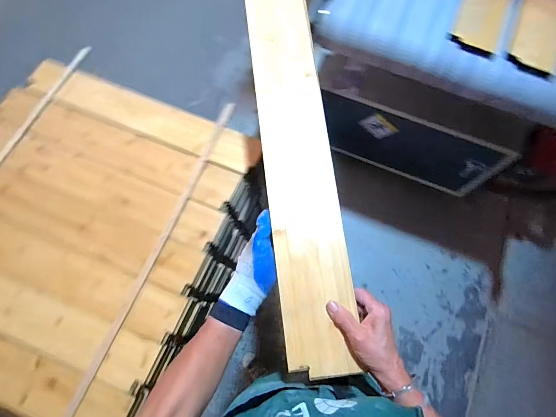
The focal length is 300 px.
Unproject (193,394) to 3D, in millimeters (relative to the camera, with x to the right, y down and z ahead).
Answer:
(-107, 239, 387)

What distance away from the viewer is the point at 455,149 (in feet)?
4.224

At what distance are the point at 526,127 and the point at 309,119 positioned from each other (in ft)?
3.300

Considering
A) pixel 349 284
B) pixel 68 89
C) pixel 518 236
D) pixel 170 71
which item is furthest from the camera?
pixel 170 71

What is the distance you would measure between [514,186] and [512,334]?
68.5 cm

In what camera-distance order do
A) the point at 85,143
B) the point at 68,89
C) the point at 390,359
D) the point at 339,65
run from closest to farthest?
the point at 390,359, the point at 85,143, the point at 68,89, the point at 339,65

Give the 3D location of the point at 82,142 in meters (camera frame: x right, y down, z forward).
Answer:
(-0.537, -0.182, 0.865)

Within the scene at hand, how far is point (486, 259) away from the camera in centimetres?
142.0

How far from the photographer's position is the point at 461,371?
1.284 metres

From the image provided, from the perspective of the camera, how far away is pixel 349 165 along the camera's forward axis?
153.3 centimetres

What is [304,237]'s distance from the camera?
47.4cm

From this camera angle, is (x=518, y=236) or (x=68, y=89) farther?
(x=518, y=236)

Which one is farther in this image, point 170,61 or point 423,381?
point 170,61

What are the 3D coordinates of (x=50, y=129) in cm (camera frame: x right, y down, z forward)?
(-64.9, -22.7, 90.1)

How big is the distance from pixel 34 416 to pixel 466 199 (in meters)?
1.699

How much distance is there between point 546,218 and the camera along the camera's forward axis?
139.4cm

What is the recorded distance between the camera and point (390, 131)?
4.185 ft

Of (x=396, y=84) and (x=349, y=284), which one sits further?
(x=396, y=84)

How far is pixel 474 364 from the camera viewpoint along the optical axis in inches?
50.80

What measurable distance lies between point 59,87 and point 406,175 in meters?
1.397

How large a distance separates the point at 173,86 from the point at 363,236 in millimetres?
1614

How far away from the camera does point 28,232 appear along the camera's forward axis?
816 millimetres

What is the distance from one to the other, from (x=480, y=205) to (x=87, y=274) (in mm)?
1609
